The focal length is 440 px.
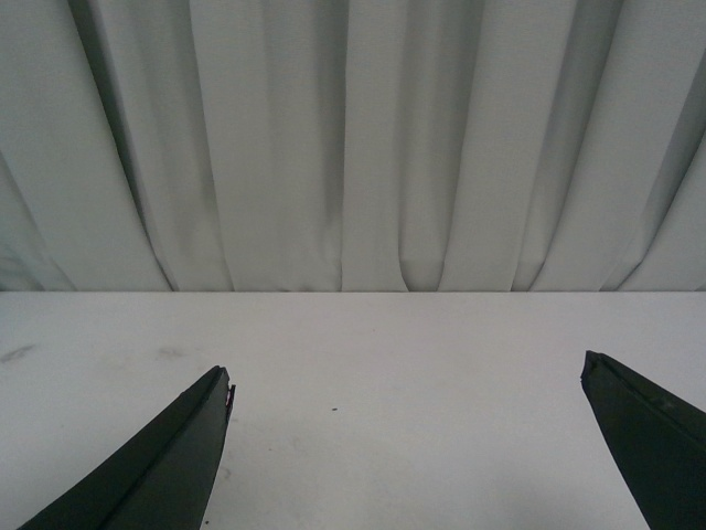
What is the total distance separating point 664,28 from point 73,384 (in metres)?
0.65

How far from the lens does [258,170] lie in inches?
18.38

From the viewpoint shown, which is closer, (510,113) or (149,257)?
(510,113)

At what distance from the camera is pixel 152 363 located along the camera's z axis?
0.47m

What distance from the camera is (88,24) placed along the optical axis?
0.41m

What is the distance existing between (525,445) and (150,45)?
498mm

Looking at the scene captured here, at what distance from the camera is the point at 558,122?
0.45 m

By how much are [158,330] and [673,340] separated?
23.92 inches

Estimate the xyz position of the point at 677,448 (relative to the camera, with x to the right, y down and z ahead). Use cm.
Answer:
(5.6, 3.1, 7.5)

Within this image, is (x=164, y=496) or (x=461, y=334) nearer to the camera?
(x=164, y=496)

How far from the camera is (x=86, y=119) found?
1.452 ft

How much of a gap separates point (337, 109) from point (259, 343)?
0.27 metres

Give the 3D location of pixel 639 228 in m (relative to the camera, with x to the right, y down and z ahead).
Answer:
(0.339, -0.050, 0.516)

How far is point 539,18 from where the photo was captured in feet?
1.23

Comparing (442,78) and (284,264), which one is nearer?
(442,78)

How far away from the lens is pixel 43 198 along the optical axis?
494 mm

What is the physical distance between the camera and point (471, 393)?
0.44 metres

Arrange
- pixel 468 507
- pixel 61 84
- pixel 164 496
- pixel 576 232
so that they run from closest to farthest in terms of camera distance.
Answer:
pixel 164 496 < pixel 468 507 < pixel 61 84 < pixel 576 232

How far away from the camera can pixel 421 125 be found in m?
0.46

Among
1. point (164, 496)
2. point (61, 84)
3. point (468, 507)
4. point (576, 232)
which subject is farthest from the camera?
point (576, 232)

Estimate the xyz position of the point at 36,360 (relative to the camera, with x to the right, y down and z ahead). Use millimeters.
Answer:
(-349, 99, 480)

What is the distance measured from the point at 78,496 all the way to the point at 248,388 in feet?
1.30

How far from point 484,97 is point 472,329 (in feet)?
0.85
